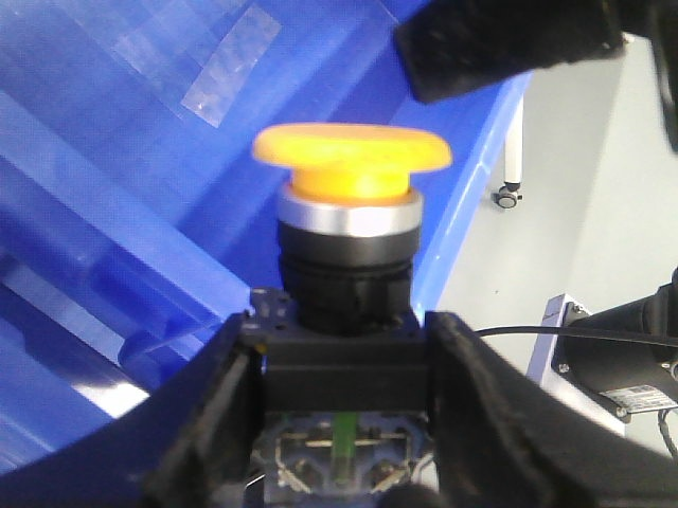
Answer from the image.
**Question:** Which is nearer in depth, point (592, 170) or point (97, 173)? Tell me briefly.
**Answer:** Point (97, 173).

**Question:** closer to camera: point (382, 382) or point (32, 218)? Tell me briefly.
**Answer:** Point (382, 382) sits closer.

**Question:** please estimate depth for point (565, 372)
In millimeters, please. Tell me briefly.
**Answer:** Point (565, 372) sits about 482 mm away.

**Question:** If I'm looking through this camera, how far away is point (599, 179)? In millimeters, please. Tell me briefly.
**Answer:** 1987 mm, roughly.

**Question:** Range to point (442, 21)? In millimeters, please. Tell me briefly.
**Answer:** Close to 137 mm.

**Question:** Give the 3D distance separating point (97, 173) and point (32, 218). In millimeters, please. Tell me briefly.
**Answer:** I'd say 27 mm.

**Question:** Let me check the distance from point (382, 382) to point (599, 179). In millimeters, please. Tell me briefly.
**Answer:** Somewhere around 2130 mm.

